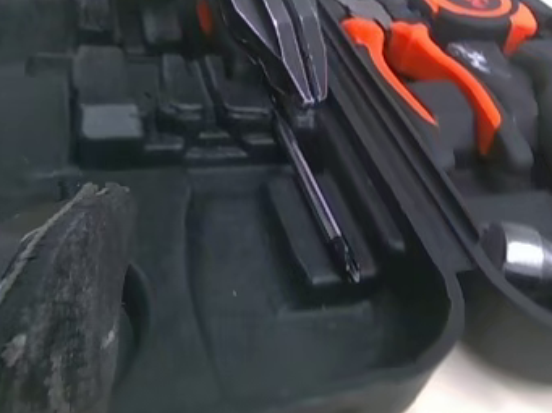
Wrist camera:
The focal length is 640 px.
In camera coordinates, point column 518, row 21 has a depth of 0.300 m.
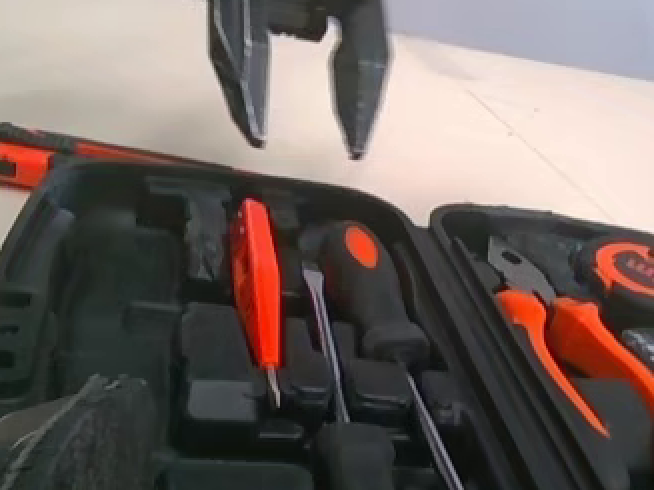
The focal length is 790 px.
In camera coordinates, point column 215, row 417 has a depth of 0.207 m.
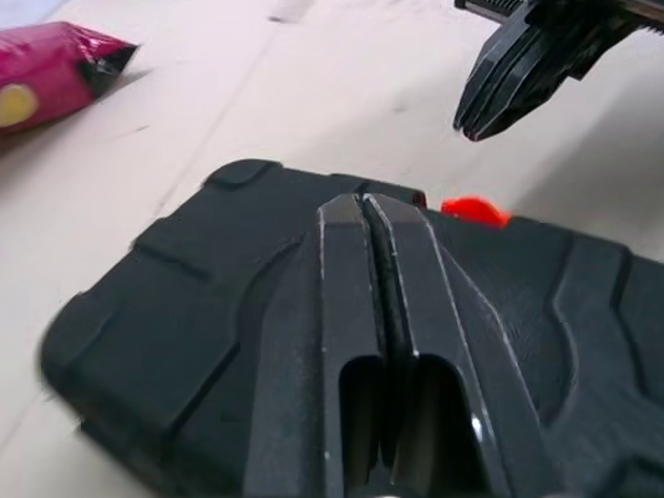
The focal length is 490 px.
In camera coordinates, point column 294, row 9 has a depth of 0.584 m.
